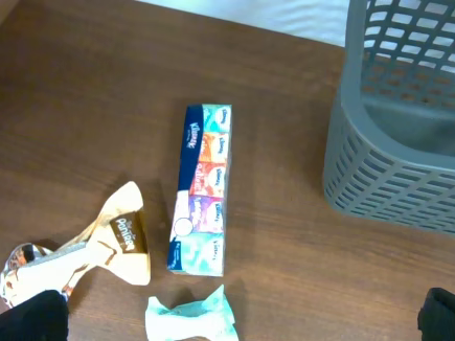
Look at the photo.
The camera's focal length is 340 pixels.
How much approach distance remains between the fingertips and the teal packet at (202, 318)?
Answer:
Something like 24.5 cm.
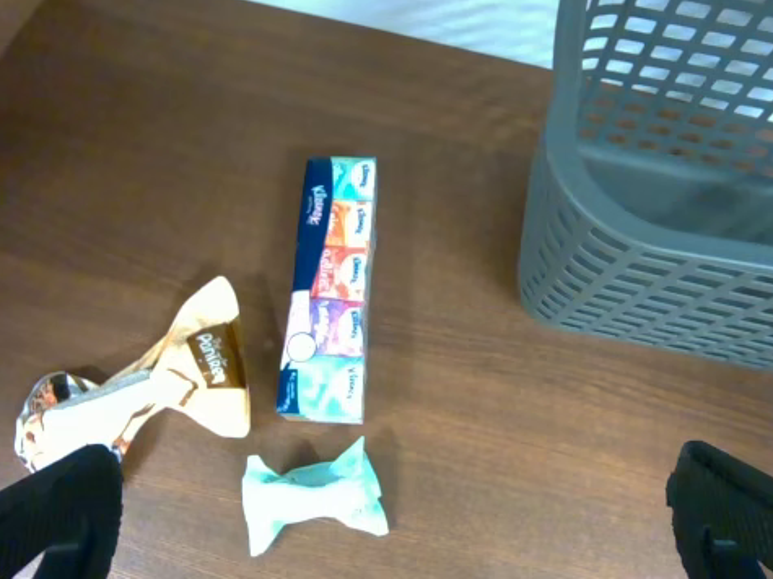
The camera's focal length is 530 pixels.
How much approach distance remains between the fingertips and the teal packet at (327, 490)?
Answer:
Something like 24.4 cm.
